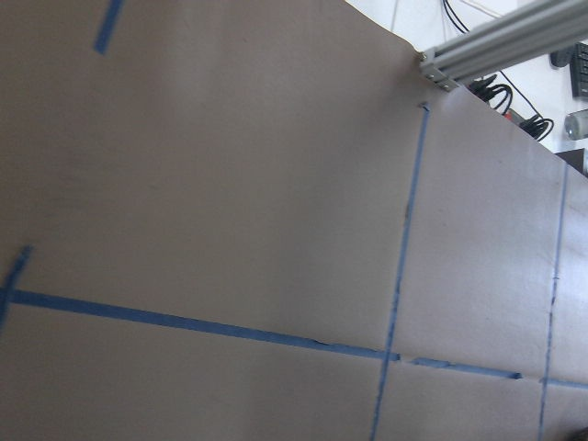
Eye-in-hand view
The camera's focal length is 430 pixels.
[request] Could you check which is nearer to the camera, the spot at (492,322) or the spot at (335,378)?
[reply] the spot at (335,378)
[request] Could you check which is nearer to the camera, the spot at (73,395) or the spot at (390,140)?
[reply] the spot at (73,395)
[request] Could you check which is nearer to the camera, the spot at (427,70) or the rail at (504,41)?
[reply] the rail at (504,41)
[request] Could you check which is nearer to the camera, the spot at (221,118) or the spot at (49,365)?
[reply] the spot at (49,365)
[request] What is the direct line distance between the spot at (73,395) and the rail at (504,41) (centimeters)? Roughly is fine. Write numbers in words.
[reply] fifty-seven centimetres
